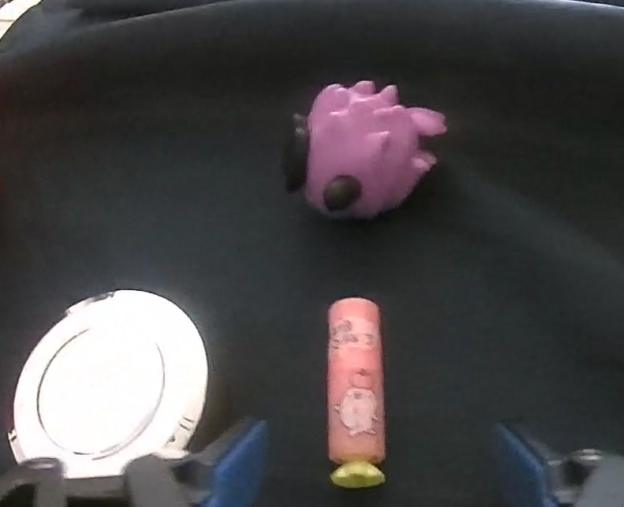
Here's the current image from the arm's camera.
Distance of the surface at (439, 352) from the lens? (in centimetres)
Approximately 18.7 centimetres.
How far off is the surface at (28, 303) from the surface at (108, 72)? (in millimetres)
126 millimetres
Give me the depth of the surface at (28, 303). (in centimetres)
The surface at (28, 303) sits about 23.8 centimetres away.
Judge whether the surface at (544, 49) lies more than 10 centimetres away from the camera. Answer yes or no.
yes
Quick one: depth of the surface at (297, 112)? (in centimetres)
Estimated at 26.1 centimetres.
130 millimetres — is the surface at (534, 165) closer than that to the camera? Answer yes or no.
no
